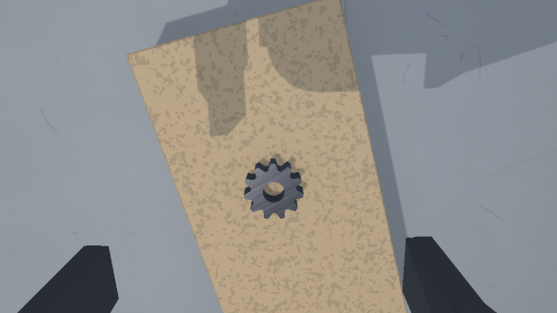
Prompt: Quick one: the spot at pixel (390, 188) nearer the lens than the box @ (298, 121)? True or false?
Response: false

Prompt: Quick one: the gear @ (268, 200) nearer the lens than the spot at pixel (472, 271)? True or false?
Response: true

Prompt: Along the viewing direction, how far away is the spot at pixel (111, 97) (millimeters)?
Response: 248 millimeters

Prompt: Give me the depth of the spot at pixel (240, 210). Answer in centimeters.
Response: 21.8 centimeters

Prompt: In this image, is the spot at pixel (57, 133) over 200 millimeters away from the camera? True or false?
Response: true

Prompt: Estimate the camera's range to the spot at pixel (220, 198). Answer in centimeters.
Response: 21.6 centimeters

